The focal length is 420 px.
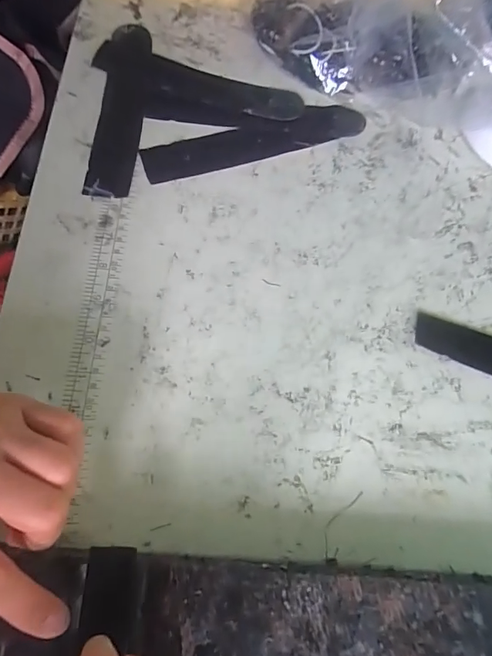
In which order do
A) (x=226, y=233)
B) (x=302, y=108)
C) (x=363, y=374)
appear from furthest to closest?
(x=302, y=108) > (x=226, y=233) > (x=363, y=374)

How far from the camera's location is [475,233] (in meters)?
0.334

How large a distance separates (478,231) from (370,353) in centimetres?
14.3

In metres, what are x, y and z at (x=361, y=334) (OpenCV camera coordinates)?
(0.083, 0.005, 0.299)

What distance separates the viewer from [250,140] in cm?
34.9

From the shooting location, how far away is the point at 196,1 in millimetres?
403

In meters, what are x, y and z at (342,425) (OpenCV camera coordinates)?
(0.064, 0.065, 0.277)

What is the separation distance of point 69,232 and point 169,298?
92mm

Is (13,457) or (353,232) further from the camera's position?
(353,232)

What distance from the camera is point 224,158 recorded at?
34.1 centimetres

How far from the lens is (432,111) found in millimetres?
366

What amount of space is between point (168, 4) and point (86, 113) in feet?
0.496

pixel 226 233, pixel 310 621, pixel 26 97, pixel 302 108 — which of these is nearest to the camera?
pixel 310 621

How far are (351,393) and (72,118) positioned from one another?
0.319 meters

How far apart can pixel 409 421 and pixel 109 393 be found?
0.657 ft

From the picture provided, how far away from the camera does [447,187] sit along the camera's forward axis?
1.136ft

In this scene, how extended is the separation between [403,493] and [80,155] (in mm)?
347

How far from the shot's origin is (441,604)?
224 mm

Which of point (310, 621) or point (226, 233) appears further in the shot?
point (226, 233)

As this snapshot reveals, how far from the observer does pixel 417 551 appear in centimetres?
25.5

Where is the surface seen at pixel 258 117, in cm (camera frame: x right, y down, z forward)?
(1.1, -17.9, 35.6)

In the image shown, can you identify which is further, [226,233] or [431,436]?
[226,233]

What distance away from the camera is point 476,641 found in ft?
0.718
